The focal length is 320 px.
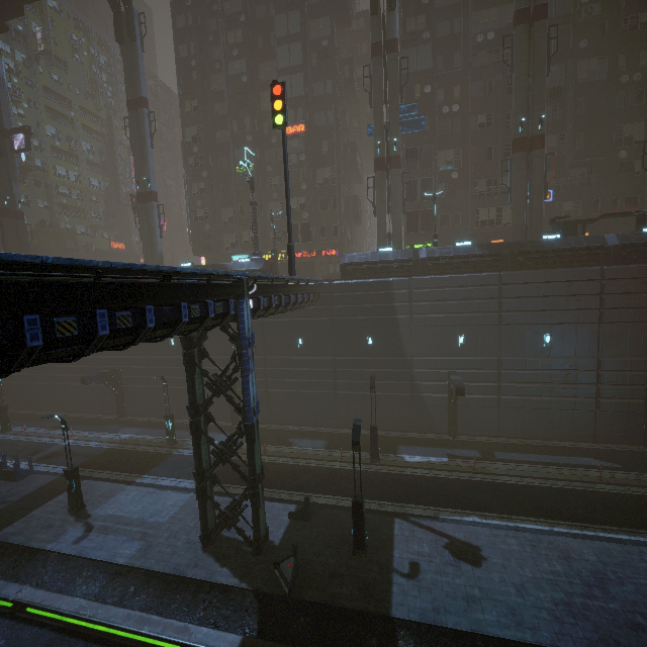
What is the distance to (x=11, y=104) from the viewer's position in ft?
148

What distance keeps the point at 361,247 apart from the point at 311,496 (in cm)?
4442

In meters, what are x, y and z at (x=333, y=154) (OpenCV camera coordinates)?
(1.04, -18.37, 35.09)

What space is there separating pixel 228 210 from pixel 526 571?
39.9m

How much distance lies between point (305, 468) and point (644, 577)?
15777 mm

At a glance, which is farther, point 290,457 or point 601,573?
point 290,457

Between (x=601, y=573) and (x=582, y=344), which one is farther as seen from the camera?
(x=582, y=344)

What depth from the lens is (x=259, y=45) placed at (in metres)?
35.8

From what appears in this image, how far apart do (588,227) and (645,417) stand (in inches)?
699

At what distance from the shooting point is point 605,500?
16453 mm

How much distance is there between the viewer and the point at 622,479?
18.0 metres

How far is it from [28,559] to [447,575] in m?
18.8

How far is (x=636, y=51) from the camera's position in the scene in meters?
27.9

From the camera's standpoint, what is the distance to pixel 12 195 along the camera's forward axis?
3722 centimetres

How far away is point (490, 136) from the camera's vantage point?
31.2 m

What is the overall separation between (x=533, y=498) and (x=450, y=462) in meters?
4.75

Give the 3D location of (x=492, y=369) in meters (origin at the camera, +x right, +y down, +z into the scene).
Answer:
(12.20, 3.31, 23.31)

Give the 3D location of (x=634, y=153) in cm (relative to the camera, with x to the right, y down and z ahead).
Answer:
(2763, -1514, 2875)

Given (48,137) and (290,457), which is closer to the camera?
(290,457)

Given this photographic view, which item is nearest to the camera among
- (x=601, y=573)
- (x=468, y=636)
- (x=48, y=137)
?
(x=468, y=636)

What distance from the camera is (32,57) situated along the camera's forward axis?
49.4 m

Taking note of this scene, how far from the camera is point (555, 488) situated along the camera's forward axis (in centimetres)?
1758

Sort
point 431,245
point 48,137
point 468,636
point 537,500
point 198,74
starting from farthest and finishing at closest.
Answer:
point 48,137 > point 198,74 > point 431,245 > point 537,500 > point 468,636
